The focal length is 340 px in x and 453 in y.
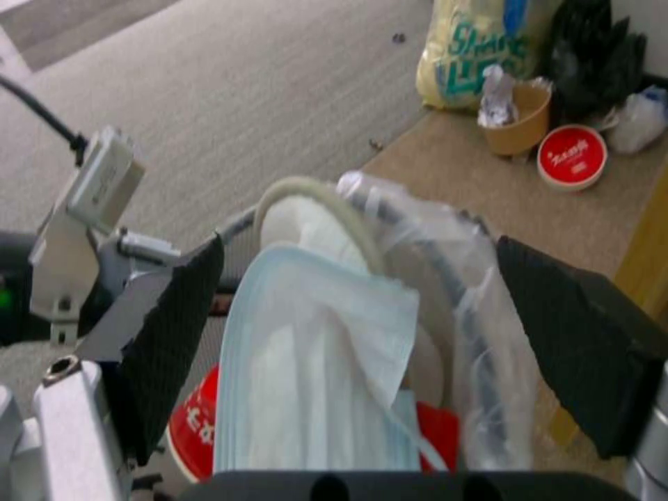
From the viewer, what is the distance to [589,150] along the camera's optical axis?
0.681 m

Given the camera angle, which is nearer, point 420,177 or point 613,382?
point 613,382

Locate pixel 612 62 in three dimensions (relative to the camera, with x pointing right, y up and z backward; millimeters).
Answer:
(595, 303, -716)

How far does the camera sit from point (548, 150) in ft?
2.287

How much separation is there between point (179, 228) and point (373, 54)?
0.739m

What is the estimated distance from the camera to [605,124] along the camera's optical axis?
71.9 cm

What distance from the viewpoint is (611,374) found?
7.8 cm

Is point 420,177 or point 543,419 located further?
point 420,177

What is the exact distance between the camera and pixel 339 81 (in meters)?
1.073

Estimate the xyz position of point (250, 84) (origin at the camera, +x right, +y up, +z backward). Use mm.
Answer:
(-299, 447, -1201)

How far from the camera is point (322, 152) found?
896 mm

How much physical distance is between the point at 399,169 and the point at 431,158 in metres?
0.076

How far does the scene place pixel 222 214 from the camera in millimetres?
853

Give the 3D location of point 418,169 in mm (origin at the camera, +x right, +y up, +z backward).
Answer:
(193, 142, -778)

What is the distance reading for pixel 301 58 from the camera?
4.025 ft

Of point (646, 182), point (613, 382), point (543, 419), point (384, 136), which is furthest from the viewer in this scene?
point (384, 136)

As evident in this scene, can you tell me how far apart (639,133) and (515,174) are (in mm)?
260

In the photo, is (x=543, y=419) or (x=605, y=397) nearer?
(x=605, y=397)

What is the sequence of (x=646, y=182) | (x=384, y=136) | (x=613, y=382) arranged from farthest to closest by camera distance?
(x=384, y=136), (x=646, y=182), (x=613, y=382)

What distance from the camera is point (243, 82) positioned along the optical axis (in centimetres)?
120.3

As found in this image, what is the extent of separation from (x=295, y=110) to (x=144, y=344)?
1.023 metres

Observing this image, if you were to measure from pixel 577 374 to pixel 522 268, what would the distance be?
31mm

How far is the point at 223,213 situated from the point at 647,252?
793mm
